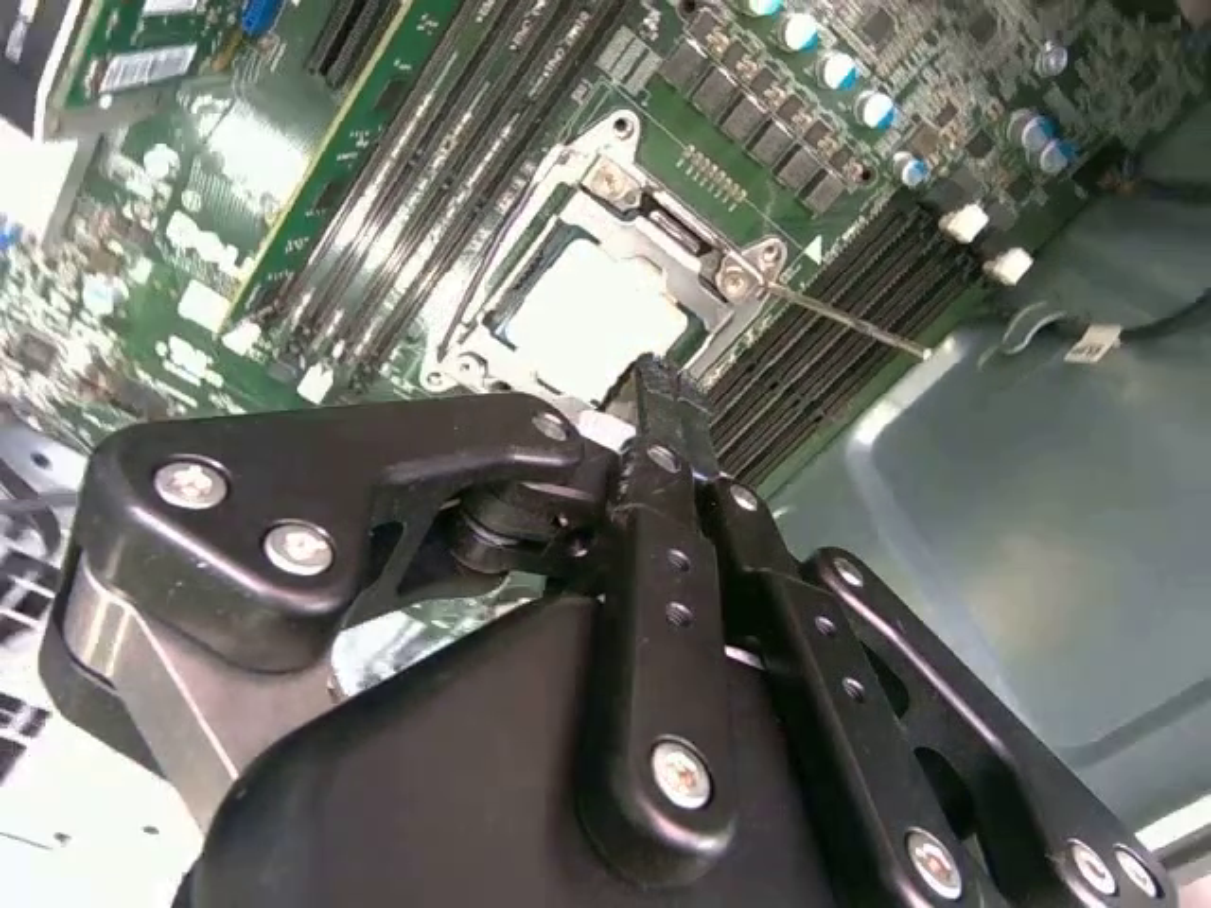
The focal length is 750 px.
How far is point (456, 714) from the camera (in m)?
0.066
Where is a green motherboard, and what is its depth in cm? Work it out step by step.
Location: (381, 199)
Edges: (69, 223), (1062, 223)
Apparent size = 1062 - 69 = 993 px
Physical size ~ 28.3 cm
Distance from the camera = focal length * physical size / apparent size = 750 * 28.3 / 993 = 21.4 cm
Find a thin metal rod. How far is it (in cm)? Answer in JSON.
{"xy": [780, 292], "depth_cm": 22.3}
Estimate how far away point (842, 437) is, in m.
0.252
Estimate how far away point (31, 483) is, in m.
0.264
